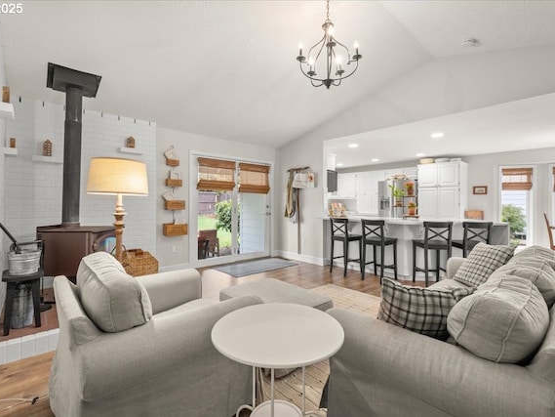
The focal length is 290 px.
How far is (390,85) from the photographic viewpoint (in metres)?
4.25

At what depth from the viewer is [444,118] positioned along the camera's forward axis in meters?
3.84

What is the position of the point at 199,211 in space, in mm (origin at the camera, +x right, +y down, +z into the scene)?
(-1364, 51, 5193)

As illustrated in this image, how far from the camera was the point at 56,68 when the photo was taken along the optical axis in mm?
3013

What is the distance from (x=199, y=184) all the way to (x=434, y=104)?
12.4 ft

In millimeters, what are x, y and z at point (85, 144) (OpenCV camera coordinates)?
(-2476, -833, 3877)

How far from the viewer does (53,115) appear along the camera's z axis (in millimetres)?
3663

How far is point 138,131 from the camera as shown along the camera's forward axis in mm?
4330

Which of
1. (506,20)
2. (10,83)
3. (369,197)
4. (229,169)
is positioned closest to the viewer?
(506,20)

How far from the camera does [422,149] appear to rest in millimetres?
5997

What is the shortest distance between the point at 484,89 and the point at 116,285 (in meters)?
4.18

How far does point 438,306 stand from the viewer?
117 centimetres

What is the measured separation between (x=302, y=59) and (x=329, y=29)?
0.37 meters

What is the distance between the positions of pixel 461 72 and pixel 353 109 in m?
1.61

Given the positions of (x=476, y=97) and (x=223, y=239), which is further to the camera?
(x=223, y=239)

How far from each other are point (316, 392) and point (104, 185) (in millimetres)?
2187

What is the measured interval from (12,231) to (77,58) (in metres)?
2.06

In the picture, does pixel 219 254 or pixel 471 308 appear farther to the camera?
pixel 219 254

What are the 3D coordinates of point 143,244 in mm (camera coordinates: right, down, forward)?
(-1968, 534, 4399)

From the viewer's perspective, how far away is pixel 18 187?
3430mm

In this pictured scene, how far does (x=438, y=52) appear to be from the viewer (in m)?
3.57

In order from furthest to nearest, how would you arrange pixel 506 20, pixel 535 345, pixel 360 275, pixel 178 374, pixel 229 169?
pixel 229 169 → pixel 360 275 → pixel 506 20 → pixel 178 374 → pixel 535 345

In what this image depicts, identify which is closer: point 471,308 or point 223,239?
point 471,308
